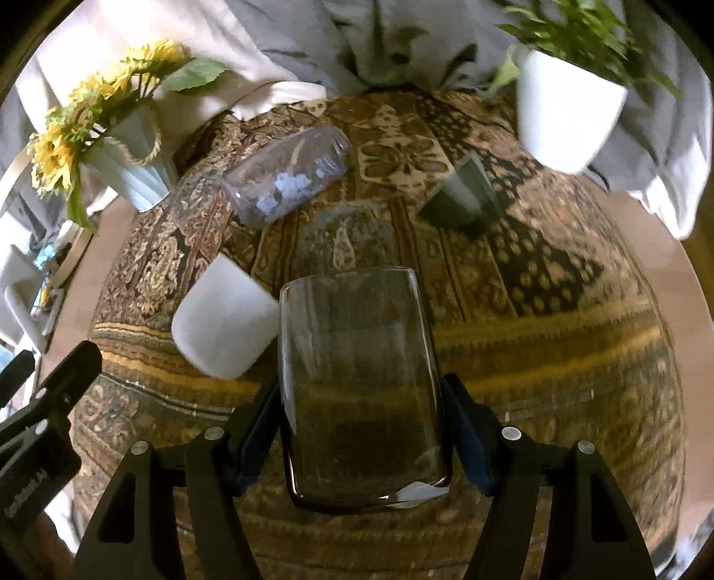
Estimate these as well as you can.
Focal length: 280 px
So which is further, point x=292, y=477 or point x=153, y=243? point x=153, y=243
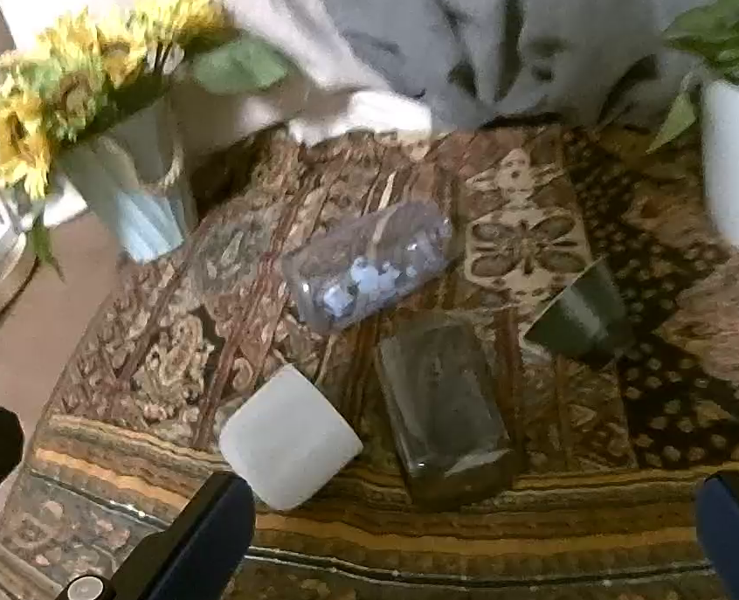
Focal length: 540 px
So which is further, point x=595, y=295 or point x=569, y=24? point x=569, y=24
